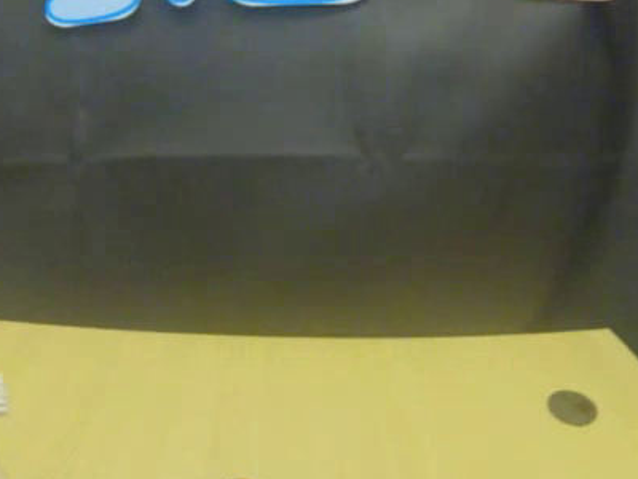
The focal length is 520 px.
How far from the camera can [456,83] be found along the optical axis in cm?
49.3

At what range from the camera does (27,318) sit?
0.556m

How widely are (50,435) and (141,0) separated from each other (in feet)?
1.584

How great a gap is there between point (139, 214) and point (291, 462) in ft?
1.097

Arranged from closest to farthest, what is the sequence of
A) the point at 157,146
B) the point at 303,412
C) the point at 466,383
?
the point at 303,412 < the point at 466,383 < the point at 157,146

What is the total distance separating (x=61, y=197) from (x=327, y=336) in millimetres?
349

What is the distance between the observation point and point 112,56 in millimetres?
478

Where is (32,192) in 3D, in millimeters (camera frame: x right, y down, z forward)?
(-321, -65, 514)

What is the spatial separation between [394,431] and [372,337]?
153mm

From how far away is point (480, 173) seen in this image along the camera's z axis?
0.518m

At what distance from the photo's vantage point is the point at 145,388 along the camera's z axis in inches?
15.94

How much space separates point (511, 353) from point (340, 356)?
0.188m

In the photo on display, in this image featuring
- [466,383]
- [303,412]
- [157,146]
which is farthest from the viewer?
[157,146]

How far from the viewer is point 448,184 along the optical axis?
521mm

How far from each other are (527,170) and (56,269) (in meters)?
0.550

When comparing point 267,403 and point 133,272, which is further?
point 133,272

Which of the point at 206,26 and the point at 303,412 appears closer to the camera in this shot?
the point at 303,412

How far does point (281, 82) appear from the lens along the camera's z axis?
492 mm

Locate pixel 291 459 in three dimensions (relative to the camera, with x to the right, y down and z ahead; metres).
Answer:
(-0.008, 0.177, 0.344)

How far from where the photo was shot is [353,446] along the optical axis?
36.4 centimetres

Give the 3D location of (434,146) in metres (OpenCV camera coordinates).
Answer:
(0.124, -0.104, 0.510)

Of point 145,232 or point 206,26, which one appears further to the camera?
point 145,232

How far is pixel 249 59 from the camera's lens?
0.485 meters
